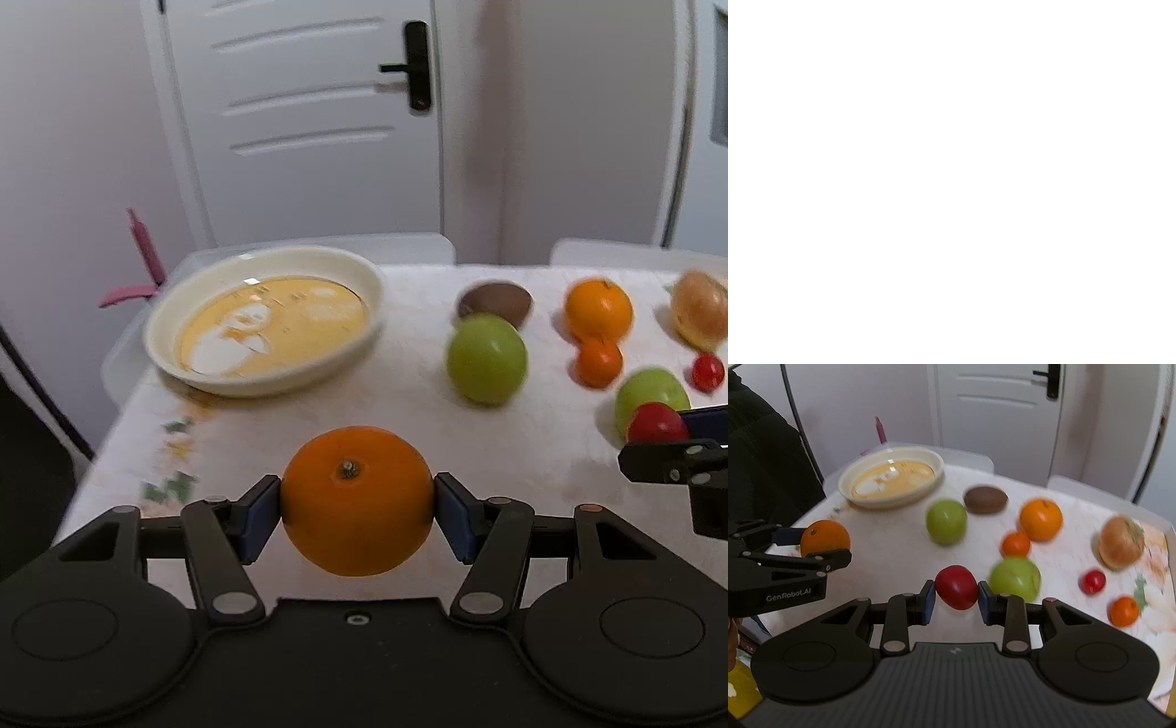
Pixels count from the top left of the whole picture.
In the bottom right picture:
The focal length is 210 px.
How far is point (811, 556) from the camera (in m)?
0.140
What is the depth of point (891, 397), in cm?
90.6
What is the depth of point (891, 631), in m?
0.066
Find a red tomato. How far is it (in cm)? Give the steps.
Position in the image: (956, 586)
Edges: (946, 567), (968, 608)
Apparent size = √((968 - 946)² + (608 - 567)²) = 47 px
Actual size ≈ 3.2 cm
Distance = focal length × actual size / apparent size = 210 × 3.2 / 47 = 14.3 cm
